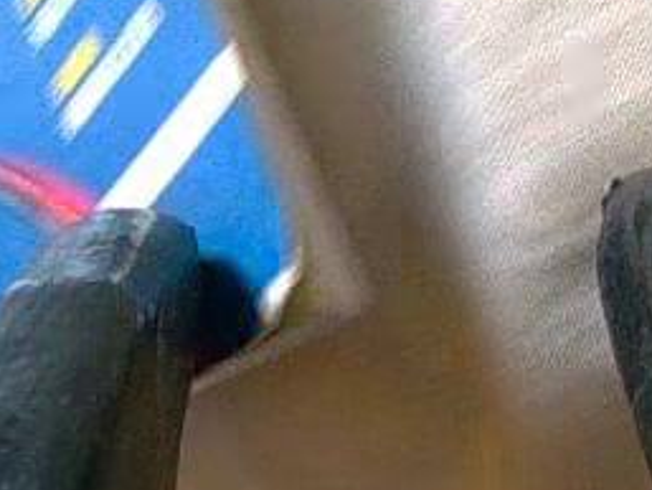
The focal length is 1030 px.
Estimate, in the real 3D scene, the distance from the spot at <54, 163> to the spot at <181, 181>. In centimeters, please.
1.6
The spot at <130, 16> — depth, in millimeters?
108
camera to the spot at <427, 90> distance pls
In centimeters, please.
10.9
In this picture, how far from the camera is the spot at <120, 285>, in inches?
3.1
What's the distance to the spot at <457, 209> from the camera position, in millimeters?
109
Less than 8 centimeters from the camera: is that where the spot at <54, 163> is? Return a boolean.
false
